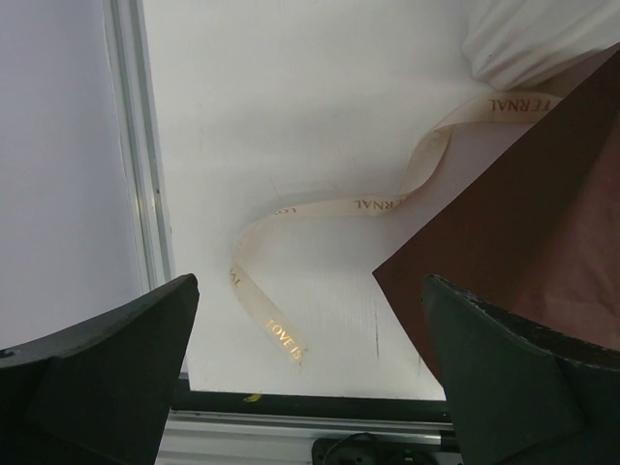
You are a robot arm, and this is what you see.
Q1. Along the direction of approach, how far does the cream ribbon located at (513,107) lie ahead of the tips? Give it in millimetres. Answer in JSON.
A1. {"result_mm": 202}

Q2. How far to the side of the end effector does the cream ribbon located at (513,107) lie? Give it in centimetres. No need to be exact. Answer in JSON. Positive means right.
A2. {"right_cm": 17}

